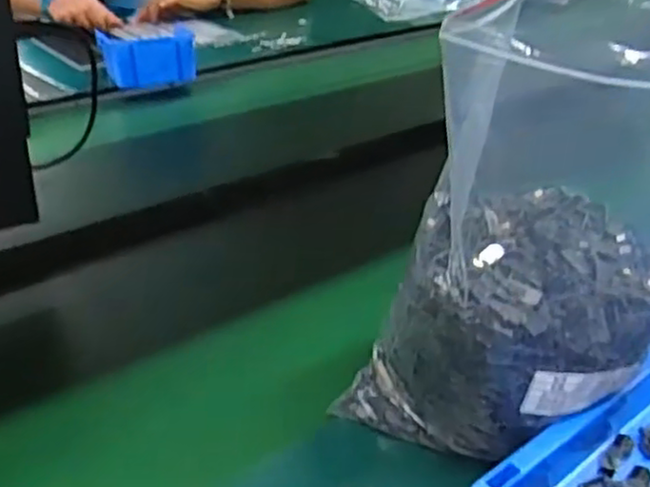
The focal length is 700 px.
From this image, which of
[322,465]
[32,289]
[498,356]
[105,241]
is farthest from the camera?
[105,241]

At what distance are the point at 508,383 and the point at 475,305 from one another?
58 millimetres

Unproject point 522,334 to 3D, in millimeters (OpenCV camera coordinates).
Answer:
(110, 50, 393)

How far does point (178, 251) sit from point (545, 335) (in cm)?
41.5

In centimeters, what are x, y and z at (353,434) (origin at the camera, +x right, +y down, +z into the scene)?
(2.0, 13.4, 49.8)

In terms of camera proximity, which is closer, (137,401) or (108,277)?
(137,401)

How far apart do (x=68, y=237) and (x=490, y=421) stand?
426mm

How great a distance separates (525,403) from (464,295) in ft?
0.261

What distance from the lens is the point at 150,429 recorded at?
47.2 cm

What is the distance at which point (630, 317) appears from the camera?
408 mm

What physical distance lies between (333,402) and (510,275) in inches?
6.65

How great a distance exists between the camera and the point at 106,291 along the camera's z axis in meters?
0.652

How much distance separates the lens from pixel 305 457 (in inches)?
18.55

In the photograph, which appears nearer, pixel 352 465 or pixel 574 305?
pixel 574 305

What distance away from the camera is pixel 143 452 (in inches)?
18.05

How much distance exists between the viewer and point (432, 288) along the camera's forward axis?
41.6cm

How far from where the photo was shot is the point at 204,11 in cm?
137.1

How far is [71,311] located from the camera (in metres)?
0.633

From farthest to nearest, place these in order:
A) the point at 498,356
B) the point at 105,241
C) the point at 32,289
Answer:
the point at 105,241, the point at 32,289, the point at 498,356

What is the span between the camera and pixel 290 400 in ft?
1.680

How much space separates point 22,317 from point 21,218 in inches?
3.90

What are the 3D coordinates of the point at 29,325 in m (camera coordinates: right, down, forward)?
(-0.258, 0.072, 0.612)

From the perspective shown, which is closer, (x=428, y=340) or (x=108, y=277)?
(x=428, y=340)
